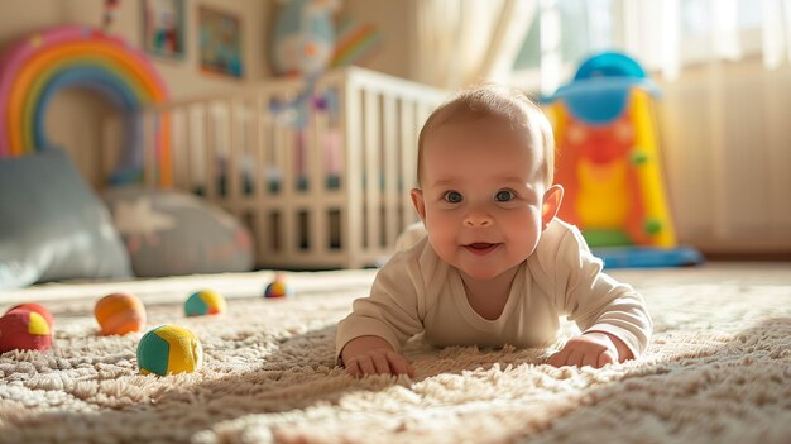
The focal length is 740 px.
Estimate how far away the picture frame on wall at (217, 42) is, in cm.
339.8
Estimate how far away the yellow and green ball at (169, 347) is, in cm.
69.4
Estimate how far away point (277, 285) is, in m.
1.472
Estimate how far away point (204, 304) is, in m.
1.180
